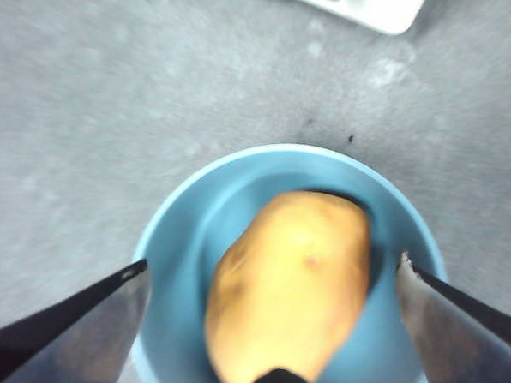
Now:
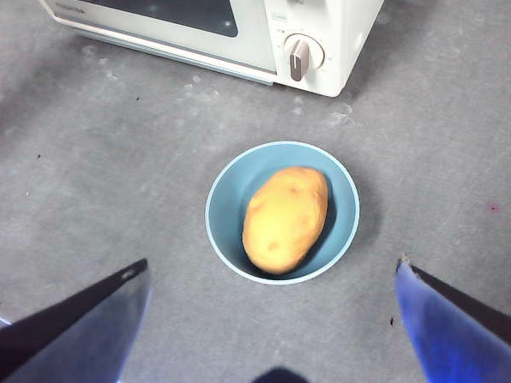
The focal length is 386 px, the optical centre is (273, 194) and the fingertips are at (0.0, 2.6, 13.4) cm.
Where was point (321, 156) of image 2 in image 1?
[360, 174]
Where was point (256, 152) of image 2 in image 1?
[235, 160]
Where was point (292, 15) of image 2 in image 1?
out of view
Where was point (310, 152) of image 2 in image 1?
[340, 166]
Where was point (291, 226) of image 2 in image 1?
[307, 342]
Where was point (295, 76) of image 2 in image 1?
out of view
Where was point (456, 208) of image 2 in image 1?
out of view
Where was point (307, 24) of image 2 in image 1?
out of view
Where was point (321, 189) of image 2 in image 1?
[362, 252]
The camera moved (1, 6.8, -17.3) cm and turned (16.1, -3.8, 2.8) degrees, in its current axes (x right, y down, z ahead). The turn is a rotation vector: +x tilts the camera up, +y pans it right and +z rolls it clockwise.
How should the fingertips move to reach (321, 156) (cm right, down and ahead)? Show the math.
In image 1: (360, 174)
Lens distortion: small
Corrected for the turn = (360, 174) rotated by (-16.1, 3.8, -2.8) degrees = (392, 280)
Parallax in y = 280 − 156 = 124 px
Pixels from centre = 280 − 194 = 86 px
Depth = (focal length × move down − pixels from centre × move ahead) / parallax = (386 × 6.8 − 86 × (-17.3)) / 124 = (2624.8 − (-1487.8)) / 124 = 4112.6 / 124 = 33.2 cm
Right of the camera = (x − centre x) × depth / focal length = (321 − 273) × 33.2 / 386 = 4.1 cm
Down from the camera = (y − centre y) × depth / focal length = (156 − 194) × 33.2 / 386 = -3.3 cm
From the fingertips = (right, down, depth) − fingertips = (4.1, -3.3, 33.2) − (0.0, 2.6, 13.4) = (4.1, -5.9, 19.8) cm
Is that point where the fingertips would close? no
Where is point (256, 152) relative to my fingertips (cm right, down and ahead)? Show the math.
In image 1: (235, 160)
Lens distortion: small
Corrected for the turn = (235, 160) rotated by (-16.1, 3.8, -2.8) degrees = (262, 271)
Parallax in y = 271 − 152 = 119 px
Pixels from centre = 271 − 194 = 77 px
Depth = (focal length × move down − pixels from centre × move ahead) / parallax = (386 × 6.8 − 77 × (-17.3)) / 119 = (2624.8 − (-1332.1)) / 119 = 3956.9 / 119 = 33.3 cm
Right of the camera = (x − centre x) × depth / focal length = (256 − 273) × 33.3 / 386 = -1.5 cm
Down from the camera = (y − centre y) × depth / focal length = (152 − 194) × 33.3 / 386 = -3.6 cm
From the fingertips = (right, down, depth) − fingertips = (-1.5, -3.6, 33.3) − (0.0, 2.6, 13.4) = (-1.5, -6.2, 19.9) cm
Is that point where the fingertips would close? no
